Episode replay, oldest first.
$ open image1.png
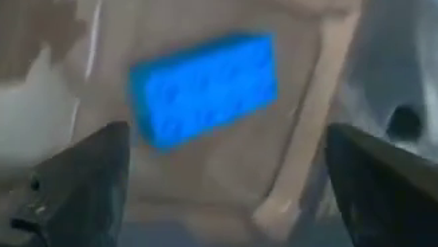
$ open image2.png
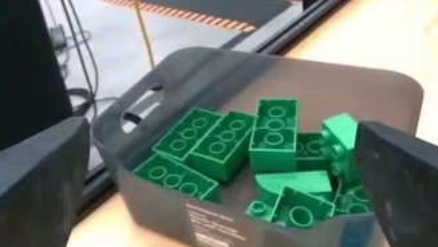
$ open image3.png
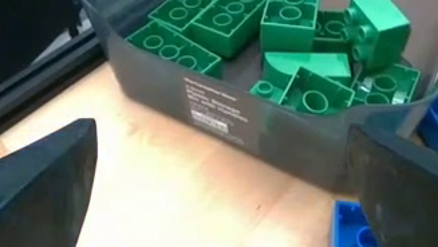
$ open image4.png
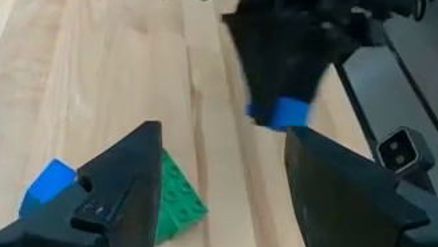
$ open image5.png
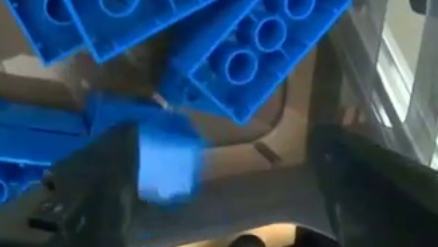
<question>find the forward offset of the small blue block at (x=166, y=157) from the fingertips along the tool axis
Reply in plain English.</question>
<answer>The along-axis distance from the fingertips to the small blue block at (x=166, y=157) works out to 38 mm.</answer>
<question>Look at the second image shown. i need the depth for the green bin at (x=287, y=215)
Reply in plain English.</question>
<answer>The z-distance from the camera to the green bin at (x=287, y=215) is 255 mm.</answer>
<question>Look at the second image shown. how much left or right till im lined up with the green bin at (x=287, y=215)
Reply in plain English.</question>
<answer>Measured sideways from the fingers, the position of the green bin at (x=287, y=215) is 51 mm to the right.</answer>
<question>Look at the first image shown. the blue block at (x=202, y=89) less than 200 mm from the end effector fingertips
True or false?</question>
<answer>true</answer>
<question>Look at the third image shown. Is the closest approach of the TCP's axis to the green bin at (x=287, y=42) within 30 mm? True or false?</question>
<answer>false</answer>
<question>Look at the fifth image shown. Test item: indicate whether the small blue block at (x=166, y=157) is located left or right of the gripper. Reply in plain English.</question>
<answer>With the gripper as reference, the small blue block at (x=166, y=157) sits to the left.</answer>
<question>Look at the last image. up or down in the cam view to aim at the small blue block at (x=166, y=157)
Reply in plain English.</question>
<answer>To face the small blue block at (x=166, y=157) head-on, the arm should shift in its camera frame down.</answer>
